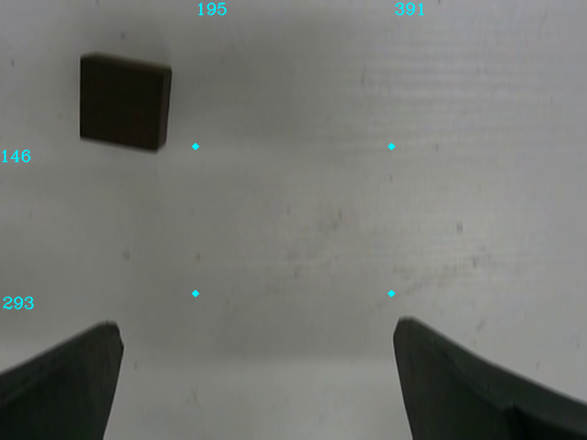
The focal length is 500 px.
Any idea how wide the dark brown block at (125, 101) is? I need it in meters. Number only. 0.031
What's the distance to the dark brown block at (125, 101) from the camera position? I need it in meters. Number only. 0.179
